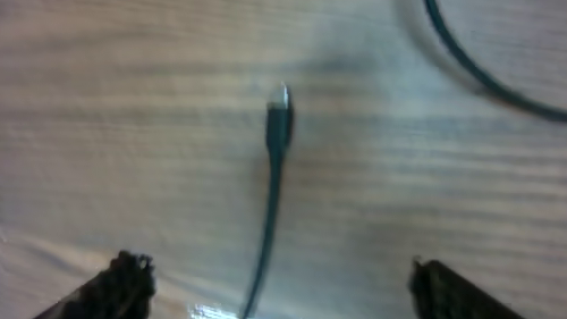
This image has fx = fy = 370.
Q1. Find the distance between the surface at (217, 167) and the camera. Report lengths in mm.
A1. 182 mm

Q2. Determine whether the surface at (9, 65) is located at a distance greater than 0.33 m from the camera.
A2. no

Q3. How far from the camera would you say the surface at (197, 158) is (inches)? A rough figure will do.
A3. 7 in

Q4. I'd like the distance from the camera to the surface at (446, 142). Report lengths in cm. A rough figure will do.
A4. 16 cm

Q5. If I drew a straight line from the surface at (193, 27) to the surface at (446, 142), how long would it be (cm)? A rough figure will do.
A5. 13 cm

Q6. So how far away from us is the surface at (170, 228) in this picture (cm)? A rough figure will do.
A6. 19 cm

